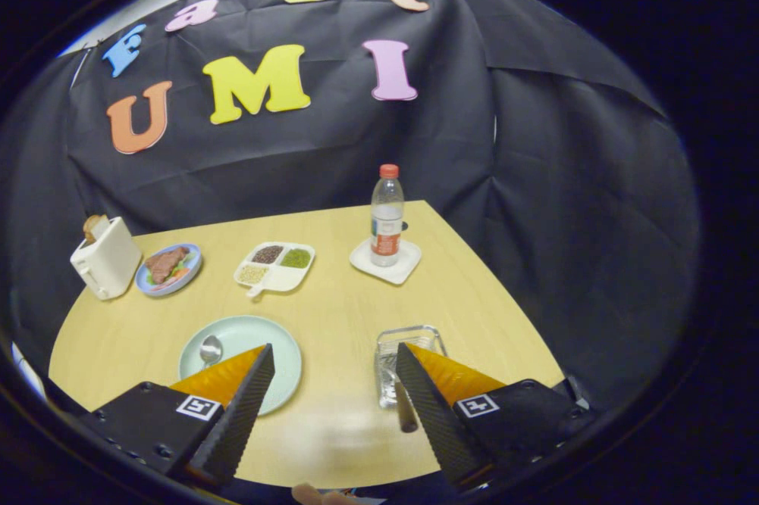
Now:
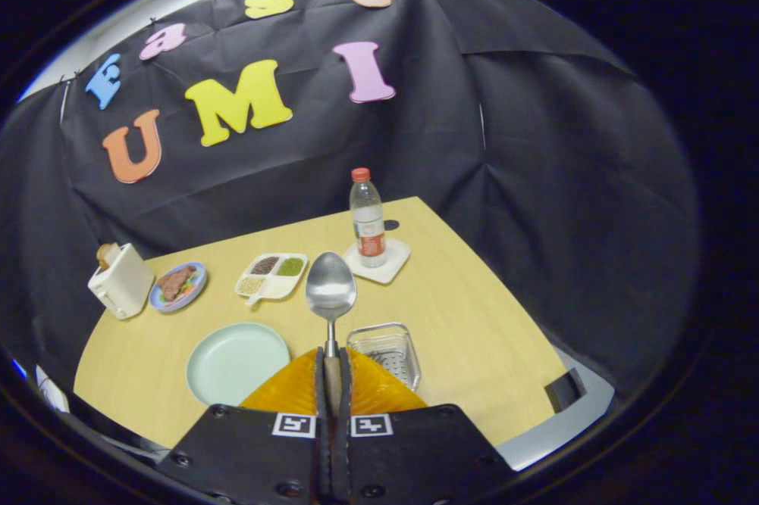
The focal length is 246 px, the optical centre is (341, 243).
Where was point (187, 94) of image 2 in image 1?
[205, 69]
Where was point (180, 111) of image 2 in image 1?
[194, 85]
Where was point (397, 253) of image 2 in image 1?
[408, 254]
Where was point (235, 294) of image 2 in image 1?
[234, 282]
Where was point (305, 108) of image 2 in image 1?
[324, 98]
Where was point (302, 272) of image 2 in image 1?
[309, 265]
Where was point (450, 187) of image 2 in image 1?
[454, 195]
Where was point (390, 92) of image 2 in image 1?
[413, 94]
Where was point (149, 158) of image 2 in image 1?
[153, 130]
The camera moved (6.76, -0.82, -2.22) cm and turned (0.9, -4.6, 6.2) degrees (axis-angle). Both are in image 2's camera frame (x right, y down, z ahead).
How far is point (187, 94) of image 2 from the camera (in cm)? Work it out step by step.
Match in image 1: (205, 69)
Lens distortion: too large to triangulate
Depth ~ 60.2 cm
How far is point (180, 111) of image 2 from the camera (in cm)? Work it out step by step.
Match in image 1: (194, 85)
Lens distortion: too large to triangulate
Depth ~ 63.3 cm
